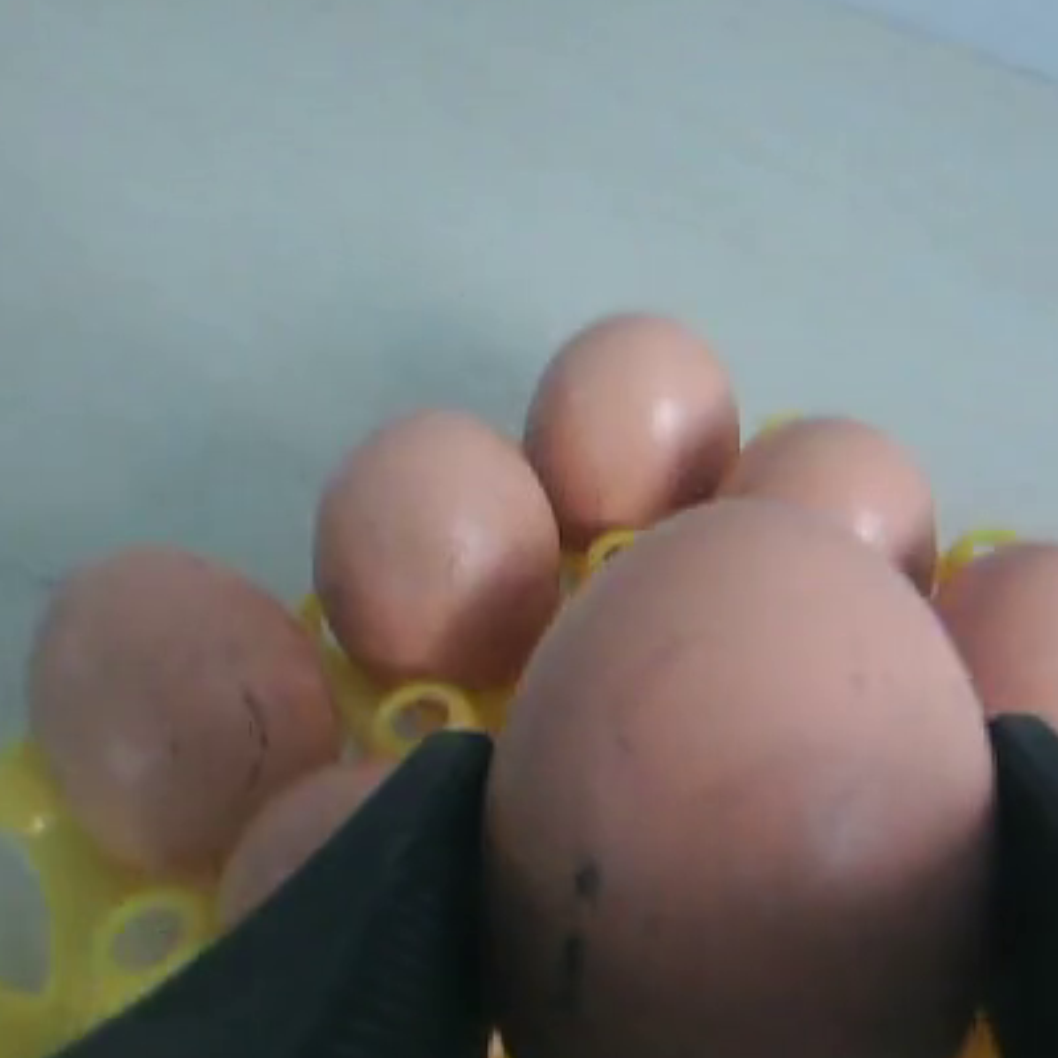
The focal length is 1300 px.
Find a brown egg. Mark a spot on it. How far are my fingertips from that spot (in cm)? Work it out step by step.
Where the fingertips would meet: pixel (731, 823), depth: about 12.0 cm
Brown egg: pixel (738, 820), depth: about 9.0 cm
Forward = object depth - fingertip depth = 9.0 - 12.0 = -3.0 cm
Right of the fingertips: about 0.0 cm
Down from the fingertips: about -0.9 cm
Straight-line distance = sqrt(forward^2 + right^2 + down^2) = sqrt((-3.0)^2 + 0.0^2 + (-0.9)^2) = 3.1 cm
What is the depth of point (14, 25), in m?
0.484
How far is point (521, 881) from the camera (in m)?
0.097
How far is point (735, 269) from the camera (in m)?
0.375
